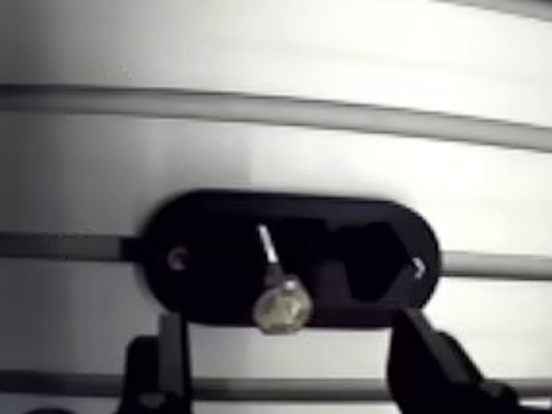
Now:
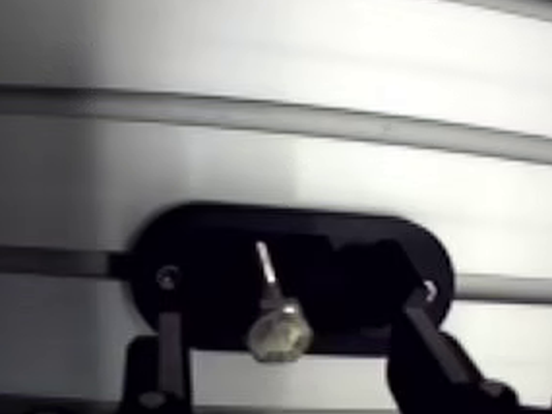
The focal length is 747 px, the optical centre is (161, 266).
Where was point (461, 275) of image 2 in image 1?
[448, 253]
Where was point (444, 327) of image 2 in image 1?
[434, 305]
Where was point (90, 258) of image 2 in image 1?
[103, 243]
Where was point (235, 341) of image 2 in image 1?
[241, 314]
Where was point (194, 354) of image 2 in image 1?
[202, 331]
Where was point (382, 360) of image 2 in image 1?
[380, 336]
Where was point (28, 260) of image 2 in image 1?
[46, 246]
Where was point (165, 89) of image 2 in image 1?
[170, 86]
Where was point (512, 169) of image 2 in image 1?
[494, 154]
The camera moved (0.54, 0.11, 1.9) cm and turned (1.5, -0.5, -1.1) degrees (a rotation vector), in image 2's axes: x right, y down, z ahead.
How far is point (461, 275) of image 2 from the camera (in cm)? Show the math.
Same point in image 1: (448, 253)
Lens distortion: too large to triangulate
Estimated depth ≈ 23.9 cm
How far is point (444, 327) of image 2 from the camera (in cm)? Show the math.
Same point in image 1: (434, 305)
Lens distortion: too large to triangulate
Estimated depth ≈ 24.0 cm
